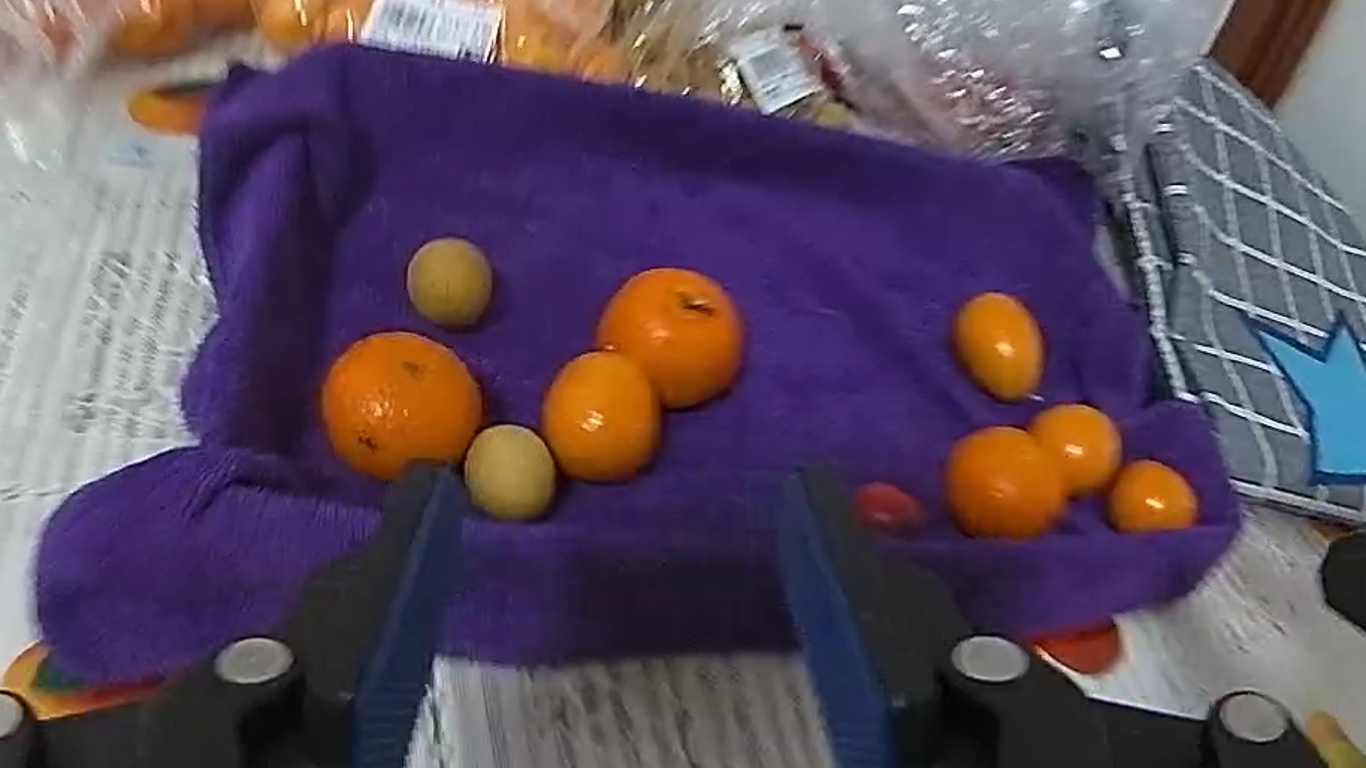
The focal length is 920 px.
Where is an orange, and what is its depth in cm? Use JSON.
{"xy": [398, 398], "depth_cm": 22.4}
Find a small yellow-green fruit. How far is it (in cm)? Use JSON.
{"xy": [505, 471], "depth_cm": 22.8}
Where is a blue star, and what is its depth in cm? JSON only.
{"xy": [1362, 438], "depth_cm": 34.5}
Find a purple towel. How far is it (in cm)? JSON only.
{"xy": [846, 248], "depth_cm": 37.4}
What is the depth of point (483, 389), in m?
0.270
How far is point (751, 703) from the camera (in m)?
0.219
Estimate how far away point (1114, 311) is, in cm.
34.6
